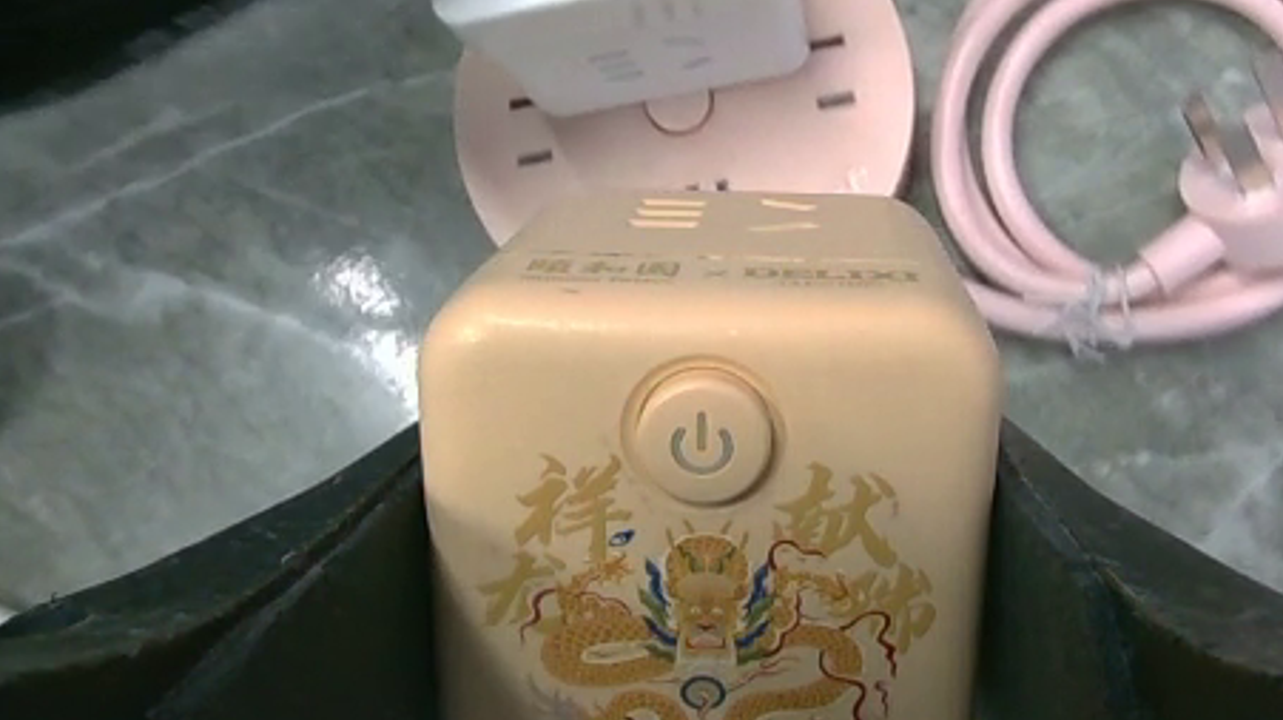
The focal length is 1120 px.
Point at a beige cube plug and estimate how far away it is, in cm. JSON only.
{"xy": [715, 411], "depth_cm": 10.2}
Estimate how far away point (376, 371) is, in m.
0.273
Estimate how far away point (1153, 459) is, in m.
0.251
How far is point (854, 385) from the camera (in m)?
0.104
